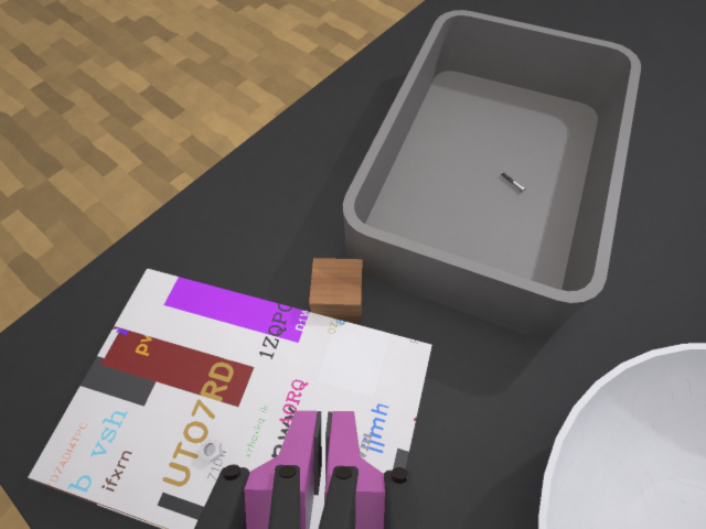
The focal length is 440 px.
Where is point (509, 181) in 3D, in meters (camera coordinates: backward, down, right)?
(-0.322, -0.061, 0.114)

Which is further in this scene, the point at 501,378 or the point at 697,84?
the point at 697,84

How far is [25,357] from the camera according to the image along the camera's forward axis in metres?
0.27

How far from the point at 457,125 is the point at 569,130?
8.7 centimetres

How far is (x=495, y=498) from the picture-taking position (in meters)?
0.23

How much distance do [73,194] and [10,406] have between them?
110.4cm

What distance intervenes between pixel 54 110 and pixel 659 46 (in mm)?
1524

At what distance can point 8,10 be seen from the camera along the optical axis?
1572 mm

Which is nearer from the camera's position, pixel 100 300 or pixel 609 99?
pixel 100 300

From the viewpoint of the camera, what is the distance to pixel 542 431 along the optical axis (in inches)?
9.68

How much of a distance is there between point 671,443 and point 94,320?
1.127 ft

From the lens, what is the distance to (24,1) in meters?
1.59

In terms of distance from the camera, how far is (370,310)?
0.926ft

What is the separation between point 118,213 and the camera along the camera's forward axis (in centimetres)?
114.7

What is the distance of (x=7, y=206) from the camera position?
1.17 m

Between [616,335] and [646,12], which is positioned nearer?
[616,335]

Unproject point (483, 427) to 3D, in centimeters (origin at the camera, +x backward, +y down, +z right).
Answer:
(-24.8, 9.1, 7.3)
